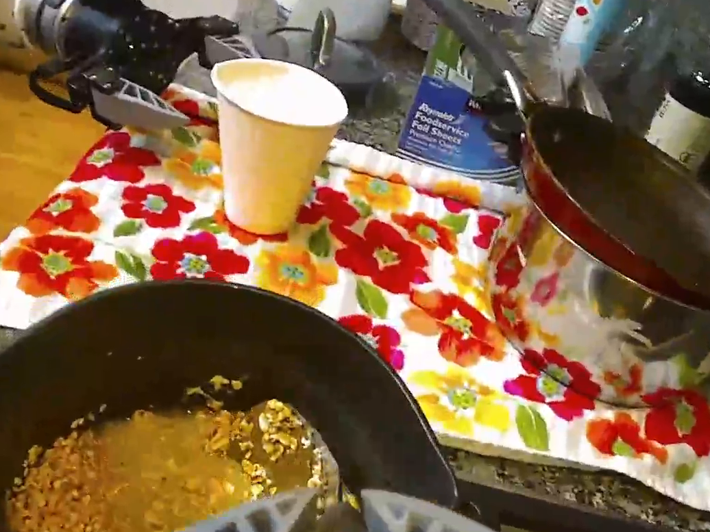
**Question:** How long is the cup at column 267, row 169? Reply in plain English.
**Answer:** I'd put the cup at column 267, row 169 at 12.0 cm.

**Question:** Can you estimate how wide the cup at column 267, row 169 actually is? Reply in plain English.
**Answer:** Close to 7.8 cm.

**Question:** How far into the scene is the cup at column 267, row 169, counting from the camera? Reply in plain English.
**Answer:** That's 45.8 cm.

